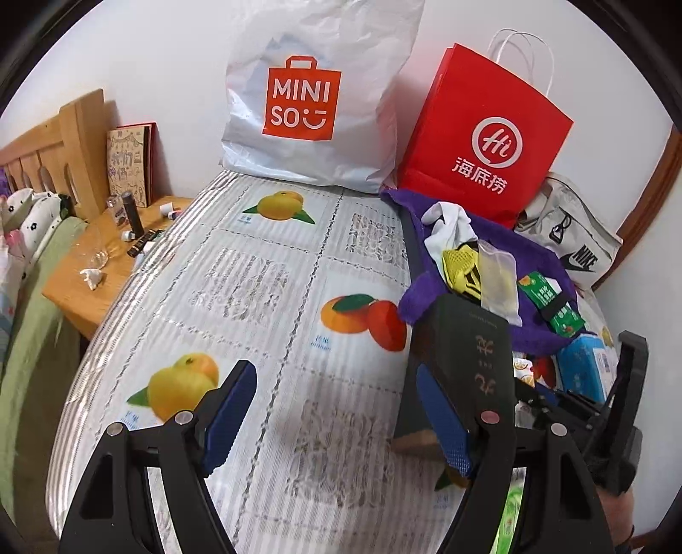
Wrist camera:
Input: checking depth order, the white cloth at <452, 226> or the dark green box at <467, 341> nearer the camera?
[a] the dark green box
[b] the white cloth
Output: a
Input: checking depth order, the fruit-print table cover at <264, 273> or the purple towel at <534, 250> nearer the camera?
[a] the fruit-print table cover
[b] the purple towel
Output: a
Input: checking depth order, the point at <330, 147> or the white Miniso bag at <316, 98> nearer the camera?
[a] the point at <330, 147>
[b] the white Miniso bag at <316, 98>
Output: b
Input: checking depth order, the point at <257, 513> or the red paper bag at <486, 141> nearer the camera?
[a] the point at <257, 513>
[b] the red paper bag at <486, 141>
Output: a
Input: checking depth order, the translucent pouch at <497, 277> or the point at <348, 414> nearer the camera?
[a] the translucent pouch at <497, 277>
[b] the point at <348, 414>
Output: b
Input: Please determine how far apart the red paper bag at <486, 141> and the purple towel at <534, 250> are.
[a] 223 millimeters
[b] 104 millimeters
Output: a
